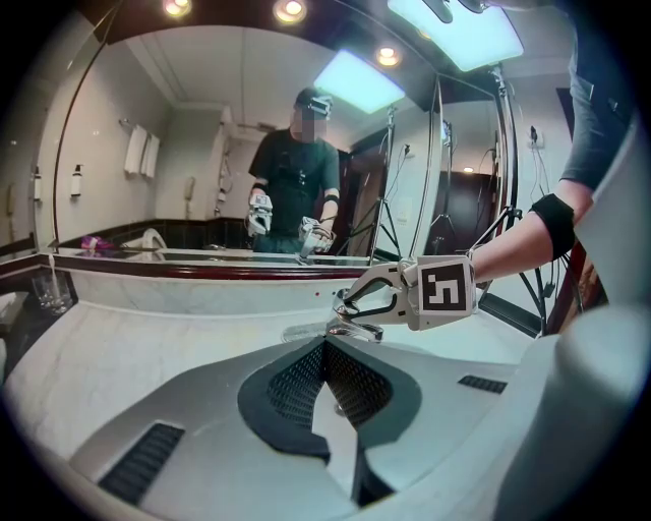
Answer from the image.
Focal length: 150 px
Q: When you look at this photo, can you tell me which of the two, the spot at pixel (408,149) or the spot at pixel (305,347), is positioned farther away from the camera that took it?
A: spot at pixel (408,149)
Q: How far is the spot at pixel (402,132) located from the spot at pixel (305,347), in centimeters? Round it.
A: 150
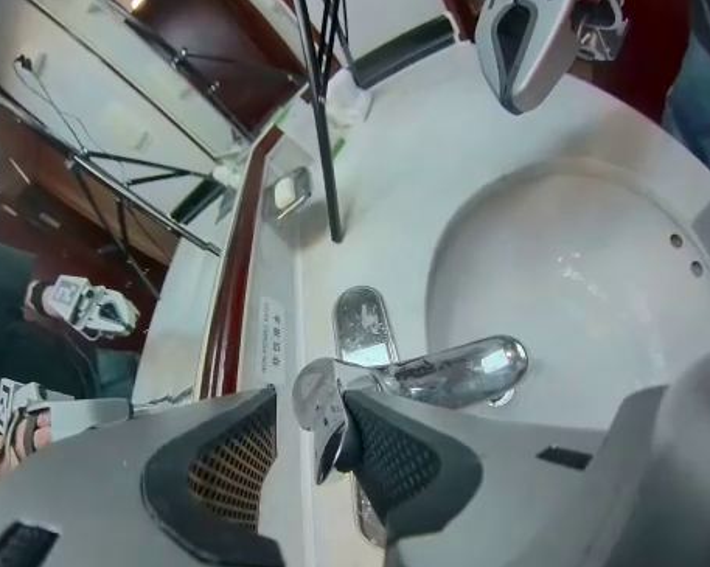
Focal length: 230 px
Q: When you look at this photo, can you tell me which of the two, the spout at pixel (466,372) or the spot at pixel (474,263), is positioned farther away from the camera that took it?
A: spot at pixel (474,263)
Q: How far is the spot at pixel (260,303) located from the spot at pixel (283,390), in centimeters? Round it.
A: 10
